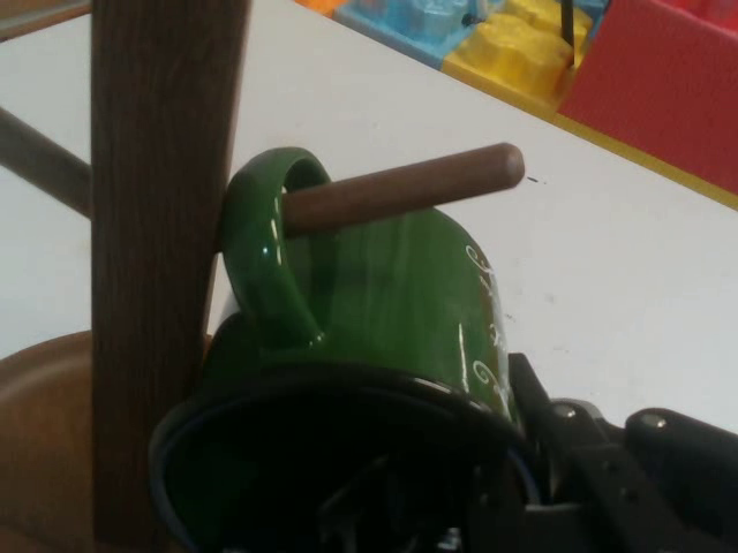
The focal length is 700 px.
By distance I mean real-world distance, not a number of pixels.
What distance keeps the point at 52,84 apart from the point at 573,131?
1.988 ft

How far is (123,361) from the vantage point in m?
0.158

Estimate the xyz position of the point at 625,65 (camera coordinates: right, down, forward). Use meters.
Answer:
(0.280, -0.231, 0.770)

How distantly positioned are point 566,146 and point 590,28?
529 mm

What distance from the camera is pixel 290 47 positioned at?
532 millimetres

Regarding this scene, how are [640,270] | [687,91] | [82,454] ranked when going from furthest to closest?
[687,91]
[640,270]
[82,454]

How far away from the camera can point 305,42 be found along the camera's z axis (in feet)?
1.788

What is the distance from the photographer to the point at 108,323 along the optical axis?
151 mm

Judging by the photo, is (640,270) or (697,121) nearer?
(640,270)

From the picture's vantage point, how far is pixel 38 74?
41.2 cm

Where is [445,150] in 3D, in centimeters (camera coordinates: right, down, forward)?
(5.3, -8.7, 48.2)

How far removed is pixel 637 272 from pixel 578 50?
0.581m

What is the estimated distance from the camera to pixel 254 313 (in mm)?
133

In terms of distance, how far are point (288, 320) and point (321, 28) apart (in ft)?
1.603

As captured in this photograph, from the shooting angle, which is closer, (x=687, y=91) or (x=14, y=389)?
(x=14, y=389)

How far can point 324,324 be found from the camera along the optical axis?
0.139m

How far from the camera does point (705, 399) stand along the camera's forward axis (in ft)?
1.195
